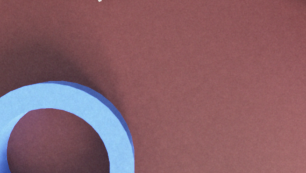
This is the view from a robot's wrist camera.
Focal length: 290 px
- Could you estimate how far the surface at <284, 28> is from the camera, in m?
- Approx. 0.202 m
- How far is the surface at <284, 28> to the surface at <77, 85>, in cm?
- Approx. 14.1 cm
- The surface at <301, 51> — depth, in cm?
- Approx. 20.4 cm
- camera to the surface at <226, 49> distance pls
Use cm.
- Approx. 20.1 cm
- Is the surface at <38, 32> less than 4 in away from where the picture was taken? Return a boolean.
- False
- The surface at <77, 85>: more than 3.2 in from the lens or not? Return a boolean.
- True
